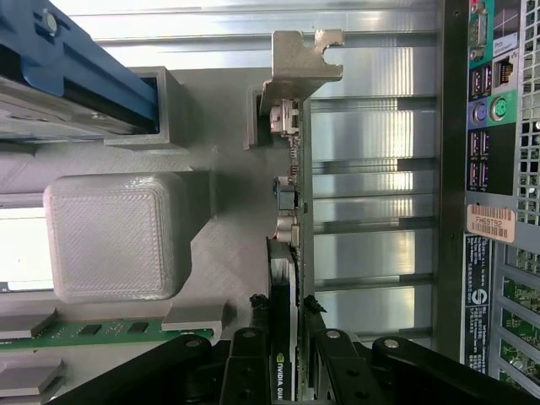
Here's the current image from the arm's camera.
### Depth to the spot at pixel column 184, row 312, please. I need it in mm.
209 mm

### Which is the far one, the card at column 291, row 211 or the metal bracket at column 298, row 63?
the card

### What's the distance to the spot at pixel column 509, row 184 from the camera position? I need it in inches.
6.7 in

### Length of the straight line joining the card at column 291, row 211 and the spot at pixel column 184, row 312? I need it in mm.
109 mm

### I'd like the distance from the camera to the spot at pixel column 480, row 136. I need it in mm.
190 mm

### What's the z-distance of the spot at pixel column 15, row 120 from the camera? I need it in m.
0.115 m

